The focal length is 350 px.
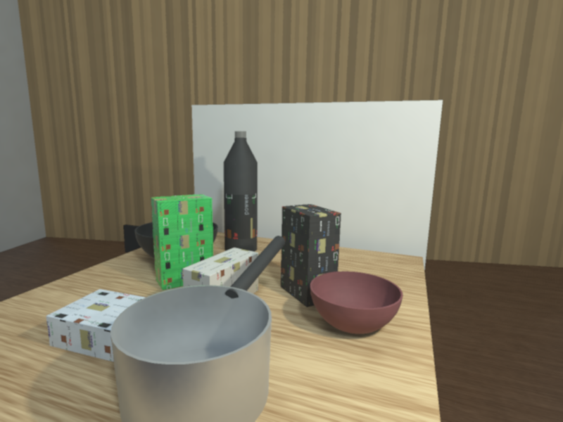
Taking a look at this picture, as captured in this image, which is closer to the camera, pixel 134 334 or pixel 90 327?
pixel 134 334

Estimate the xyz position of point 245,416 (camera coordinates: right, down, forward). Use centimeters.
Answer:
(-3.6, 20.6, 34.6)

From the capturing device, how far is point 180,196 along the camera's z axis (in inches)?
27.47

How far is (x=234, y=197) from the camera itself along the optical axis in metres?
0.86

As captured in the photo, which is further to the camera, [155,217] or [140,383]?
[155,217]

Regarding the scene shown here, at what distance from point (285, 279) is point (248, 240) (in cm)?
24.5

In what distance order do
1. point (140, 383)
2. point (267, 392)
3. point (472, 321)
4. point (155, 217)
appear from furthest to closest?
point (472, 321) > point (155, 217) > point (267, 392) > point (140, 383)

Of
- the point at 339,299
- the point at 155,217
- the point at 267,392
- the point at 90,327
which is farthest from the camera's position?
the point at 155,217

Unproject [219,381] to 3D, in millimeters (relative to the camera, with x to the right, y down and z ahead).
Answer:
(-57, 156, 317)

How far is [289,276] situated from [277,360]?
0.688 ft

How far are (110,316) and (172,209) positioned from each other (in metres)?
0.23

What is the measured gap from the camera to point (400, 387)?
0.42 meters

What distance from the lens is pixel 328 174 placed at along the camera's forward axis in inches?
39.12

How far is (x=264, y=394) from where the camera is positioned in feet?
1.24

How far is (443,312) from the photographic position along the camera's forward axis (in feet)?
6.64

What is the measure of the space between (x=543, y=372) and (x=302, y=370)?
1.62m

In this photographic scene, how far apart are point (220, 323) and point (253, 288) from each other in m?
0.19

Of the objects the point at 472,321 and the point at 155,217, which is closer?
the point at 155,217

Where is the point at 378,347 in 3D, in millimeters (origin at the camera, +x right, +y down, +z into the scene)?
(140, 196, 496)

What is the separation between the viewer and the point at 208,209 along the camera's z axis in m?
0.69

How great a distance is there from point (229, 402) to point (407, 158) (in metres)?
0.77

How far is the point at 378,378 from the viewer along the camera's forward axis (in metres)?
0.43

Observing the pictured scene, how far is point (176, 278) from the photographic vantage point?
2.229 ft
